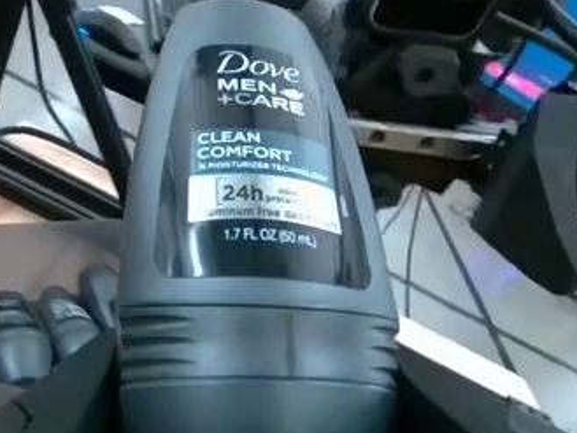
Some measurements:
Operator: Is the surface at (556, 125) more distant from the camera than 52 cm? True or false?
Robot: False.
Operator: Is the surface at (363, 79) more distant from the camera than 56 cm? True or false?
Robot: False.
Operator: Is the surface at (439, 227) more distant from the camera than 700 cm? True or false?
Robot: False.
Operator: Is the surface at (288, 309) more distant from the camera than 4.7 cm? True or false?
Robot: True.
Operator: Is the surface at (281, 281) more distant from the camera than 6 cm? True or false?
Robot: True.
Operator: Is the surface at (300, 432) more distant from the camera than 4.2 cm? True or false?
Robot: True.
